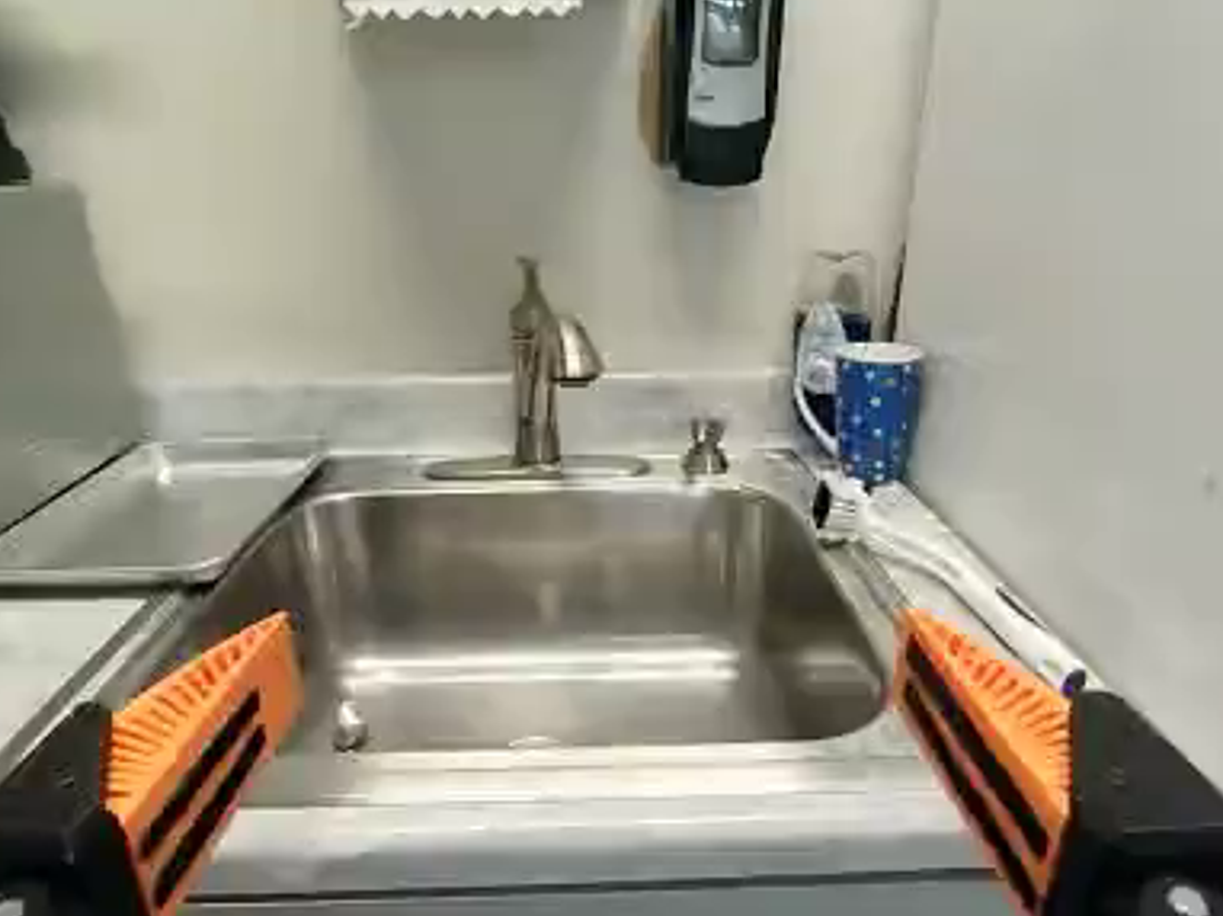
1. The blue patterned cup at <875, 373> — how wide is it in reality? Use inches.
It's about 3.2 in across.
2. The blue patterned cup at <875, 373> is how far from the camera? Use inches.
Depth: 30.7 in.
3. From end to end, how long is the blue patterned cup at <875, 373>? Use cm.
14.6 cm.
